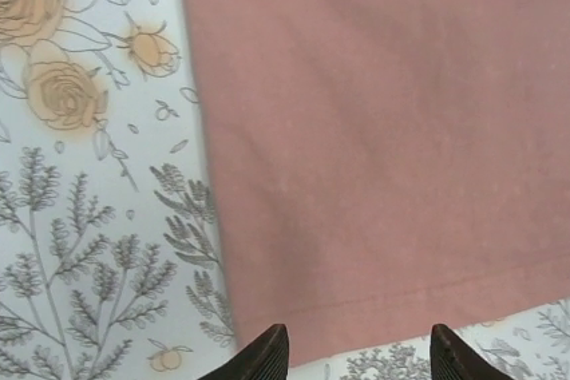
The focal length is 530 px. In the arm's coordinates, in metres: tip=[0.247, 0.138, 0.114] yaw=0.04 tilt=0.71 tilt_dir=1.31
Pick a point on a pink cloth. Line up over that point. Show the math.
Pink cloth: at (471, 131)
Spot straight below the gripper: (306, 266)
Error right in the image ≈ 0.081 m
Error up in the image ≈ 0.063 m
Image right, in the arm's axes = (cos(yaw), sin(yaw)) = (cos(0.04), sin(0.04)) = (0.999, 0.040)
Image up, in the arm's axes = (-sin(yaw), cos(yaw)) = (-0.040, 0.999)
Move = error right × image right + error up × image up = 0.081 × (0.999, 0.040) + 0.063 × (-0.040, 0.999) = (0.078, 0.066) m
Target = tip + move = (0.247, 0.138) + (0.078, 0.066) = (0.325, 0.204) m
Length of the move = √(0.078² + 0.066²) = 0.102 m
Lined up before the move (within 0.02 m)? 0.102 ≥ 0.02, so no
